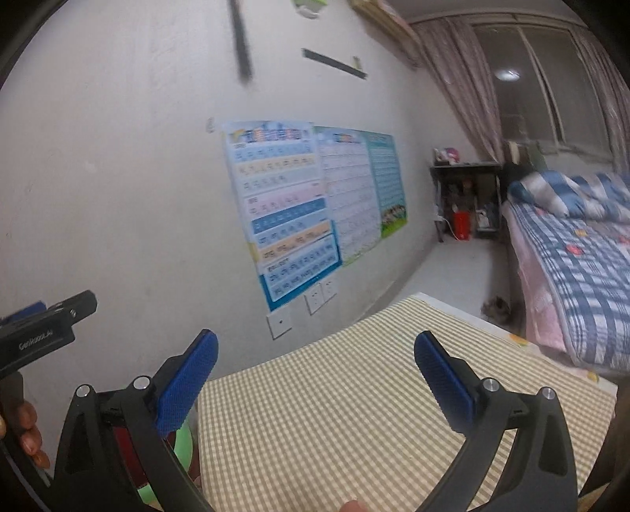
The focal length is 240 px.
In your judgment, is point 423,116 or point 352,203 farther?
point 423,116

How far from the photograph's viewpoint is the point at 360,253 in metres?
1.066

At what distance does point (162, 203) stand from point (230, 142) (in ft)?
0.846

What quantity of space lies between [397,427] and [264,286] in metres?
0.552

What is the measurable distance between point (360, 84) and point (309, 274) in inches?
43.59

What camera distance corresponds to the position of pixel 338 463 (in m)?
0.199

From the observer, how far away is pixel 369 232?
1.121 m

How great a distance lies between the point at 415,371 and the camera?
12.02 inches

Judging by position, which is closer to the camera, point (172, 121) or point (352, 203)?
point (172, 121)

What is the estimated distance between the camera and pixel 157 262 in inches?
18.62

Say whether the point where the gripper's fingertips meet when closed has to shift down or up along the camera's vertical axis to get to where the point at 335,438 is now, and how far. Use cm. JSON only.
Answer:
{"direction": "down", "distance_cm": 16.9}

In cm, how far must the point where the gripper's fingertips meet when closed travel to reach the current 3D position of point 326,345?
30.7

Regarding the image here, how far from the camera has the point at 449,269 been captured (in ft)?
5.129

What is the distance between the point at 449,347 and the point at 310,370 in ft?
0.750

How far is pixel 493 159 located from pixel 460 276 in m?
1.379

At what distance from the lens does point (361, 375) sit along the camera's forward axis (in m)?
0.328

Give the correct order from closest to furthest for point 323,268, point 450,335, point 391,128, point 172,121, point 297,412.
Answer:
1. point 297,412
2. point 450,335
3. point 172,121
4. point 323,268
5. point 391,128

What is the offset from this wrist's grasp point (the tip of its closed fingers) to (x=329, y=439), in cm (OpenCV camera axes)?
(1.5, 17.0, 10.5)

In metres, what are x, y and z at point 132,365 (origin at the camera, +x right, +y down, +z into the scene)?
(-0.437, 0.237, 0.415)

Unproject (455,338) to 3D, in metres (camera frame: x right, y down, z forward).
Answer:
(0.231, 0.120, 0.339)

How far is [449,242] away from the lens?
6.699 feet

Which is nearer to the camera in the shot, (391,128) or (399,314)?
(399,314)

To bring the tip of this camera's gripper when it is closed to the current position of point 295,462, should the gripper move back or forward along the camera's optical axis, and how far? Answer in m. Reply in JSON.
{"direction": "forward", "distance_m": 0.079}

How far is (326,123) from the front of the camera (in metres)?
0.868

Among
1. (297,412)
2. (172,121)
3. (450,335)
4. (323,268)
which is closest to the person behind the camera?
(297,412)

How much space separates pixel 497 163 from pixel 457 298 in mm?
1487

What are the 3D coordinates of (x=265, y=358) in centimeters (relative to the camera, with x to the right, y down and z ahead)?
(-16.0, 29.2, 70.9)
